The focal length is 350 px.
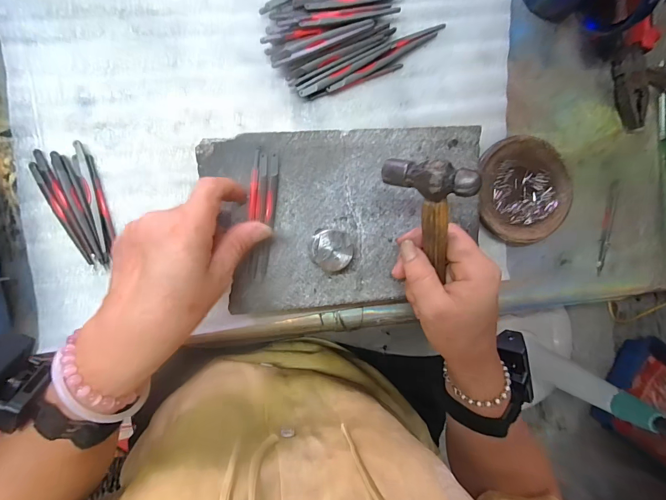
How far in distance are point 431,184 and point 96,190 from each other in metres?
0.301

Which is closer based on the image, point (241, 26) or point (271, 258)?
point (271, 258)

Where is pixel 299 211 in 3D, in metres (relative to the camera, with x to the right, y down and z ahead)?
(-0.029, -0.033, 0.301)

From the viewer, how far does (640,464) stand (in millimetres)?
952

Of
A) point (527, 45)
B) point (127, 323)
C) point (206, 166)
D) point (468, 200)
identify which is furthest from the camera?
point (527, 45)

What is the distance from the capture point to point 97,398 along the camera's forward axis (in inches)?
8.25

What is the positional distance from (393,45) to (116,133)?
280 mm

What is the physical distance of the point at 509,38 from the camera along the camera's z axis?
0.380 m

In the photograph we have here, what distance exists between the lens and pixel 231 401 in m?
0.300

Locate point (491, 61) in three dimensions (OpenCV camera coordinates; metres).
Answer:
(0.169, -0.201, 0.373)

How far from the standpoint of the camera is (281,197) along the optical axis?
29.8 cm

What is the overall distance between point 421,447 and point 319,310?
6.08 inches

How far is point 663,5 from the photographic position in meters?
0.426

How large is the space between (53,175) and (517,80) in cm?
48.4

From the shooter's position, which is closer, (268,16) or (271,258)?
(271,258)

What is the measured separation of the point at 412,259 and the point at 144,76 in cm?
29.9

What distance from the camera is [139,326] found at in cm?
20.4

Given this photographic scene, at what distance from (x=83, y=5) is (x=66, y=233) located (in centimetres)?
20.7

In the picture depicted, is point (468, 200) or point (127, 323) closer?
point (127, 323)

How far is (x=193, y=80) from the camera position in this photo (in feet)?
1.098

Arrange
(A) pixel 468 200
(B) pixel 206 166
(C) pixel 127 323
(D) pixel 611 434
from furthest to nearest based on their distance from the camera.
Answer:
(D) pixel 611 434, (A) pixel 468 200, (B) pixel 206 166, (C) pixel 127 323

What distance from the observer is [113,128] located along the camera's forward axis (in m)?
0.325

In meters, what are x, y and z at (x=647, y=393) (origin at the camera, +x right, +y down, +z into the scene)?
(0.926, 0.422, 1.028)
